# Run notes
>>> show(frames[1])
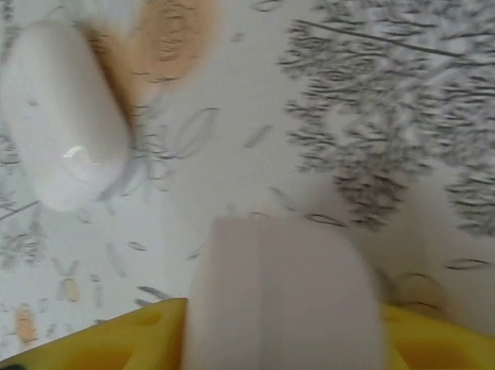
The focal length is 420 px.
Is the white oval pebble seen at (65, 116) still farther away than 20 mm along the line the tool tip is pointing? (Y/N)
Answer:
Y.
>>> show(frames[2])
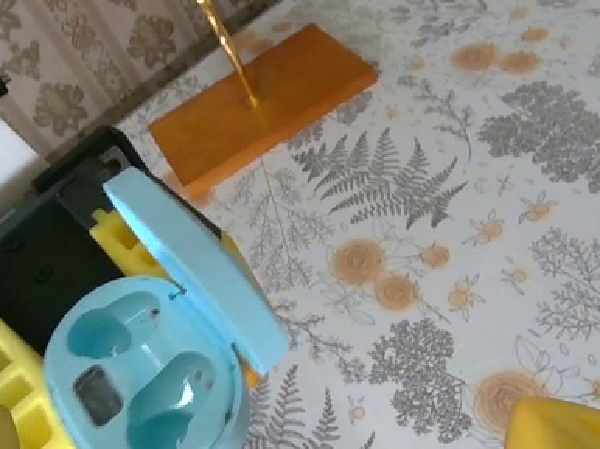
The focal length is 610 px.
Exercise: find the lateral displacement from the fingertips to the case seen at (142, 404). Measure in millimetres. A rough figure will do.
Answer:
Left by 26 mm.
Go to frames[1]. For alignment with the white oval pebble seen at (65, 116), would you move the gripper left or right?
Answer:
Left.
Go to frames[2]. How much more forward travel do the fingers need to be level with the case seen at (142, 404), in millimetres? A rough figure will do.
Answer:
34 mm.
